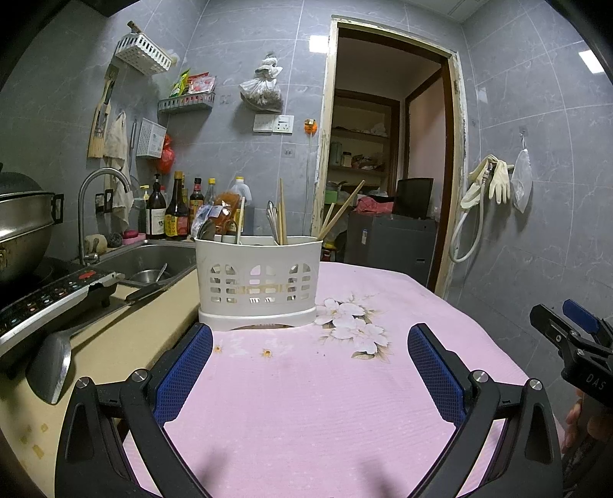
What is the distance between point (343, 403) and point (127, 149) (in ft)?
3.113

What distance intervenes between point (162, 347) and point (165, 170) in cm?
93.1

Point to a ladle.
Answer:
(50, 367)

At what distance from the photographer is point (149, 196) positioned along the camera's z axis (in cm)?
76.3

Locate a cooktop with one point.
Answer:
[45,299]

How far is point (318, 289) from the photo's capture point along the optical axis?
0.496 meters

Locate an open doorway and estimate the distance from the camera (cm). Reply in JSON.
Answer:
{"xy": [387, 153], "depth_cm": 212.4}

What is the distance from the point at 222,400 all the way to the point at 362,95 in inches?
102.03

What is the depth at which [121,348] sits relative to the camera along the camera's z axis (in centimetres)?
21.2

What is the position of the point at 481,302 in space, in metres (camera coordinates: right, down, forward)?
(0.849, 0.213, 0.906)

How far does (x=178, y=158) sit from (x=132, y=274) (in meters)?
0.586

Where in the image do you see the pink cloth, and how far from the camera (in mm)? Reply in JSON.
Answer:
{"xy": [306, 402], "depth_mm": 203}

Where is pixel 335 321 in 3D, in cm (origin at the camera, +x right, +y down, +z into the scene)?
(4.4, 10.2, 37.1)

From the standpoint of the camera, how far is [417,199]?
4.997 feet

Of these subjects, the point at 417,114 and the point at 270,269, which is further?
the point at 417,114

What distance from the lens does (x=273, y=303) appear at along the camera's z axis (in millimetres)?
330

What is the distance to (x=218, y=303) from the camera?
309 millimetres

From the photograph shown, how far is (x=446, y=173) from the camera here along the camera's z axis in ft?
3.525

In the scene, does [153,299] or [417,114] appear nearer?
[153,299]

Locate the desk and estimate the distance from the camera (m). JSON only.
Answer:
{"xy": [115, 344], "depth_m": 0.215}

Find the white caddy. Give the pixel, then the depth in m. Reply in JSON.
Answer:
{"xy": [258, 284], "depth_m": 0.315}

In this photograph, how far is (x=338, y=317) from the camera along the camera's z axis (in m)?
0.384

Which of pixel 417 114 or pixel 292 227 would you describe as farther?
pixel 417 114
